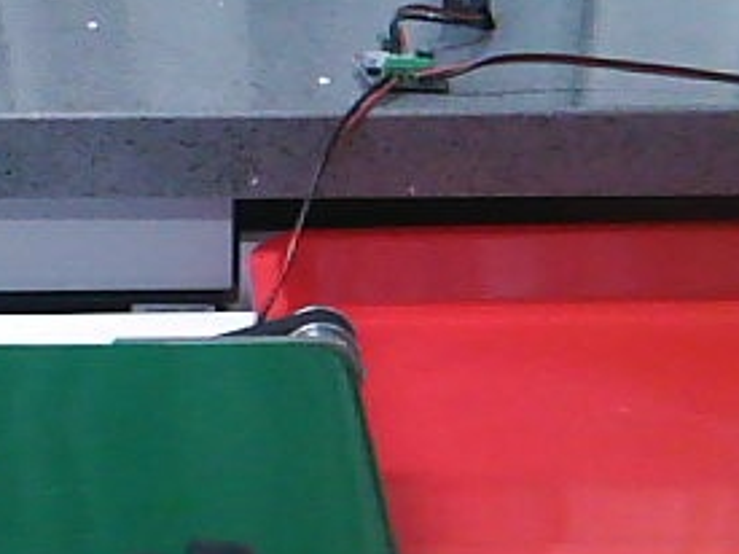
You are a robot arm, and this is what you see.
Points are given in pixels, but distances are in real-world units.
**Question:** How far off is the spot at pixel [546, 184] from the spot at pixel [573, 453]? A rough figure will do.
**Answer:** 13 centimeters.

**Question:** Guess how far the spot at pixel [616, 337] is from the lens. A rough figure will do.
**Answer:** 59 centimeters.

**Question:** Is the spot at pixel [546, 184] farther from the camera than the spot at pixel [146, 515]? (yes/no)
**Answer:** Yes.

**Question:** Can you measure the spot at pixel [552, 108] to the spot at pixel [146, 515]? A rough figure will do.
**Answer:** 31 centimeters.

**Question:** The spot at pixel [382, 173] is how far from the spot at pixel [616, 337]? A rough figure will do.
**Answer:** 12 centimeters.

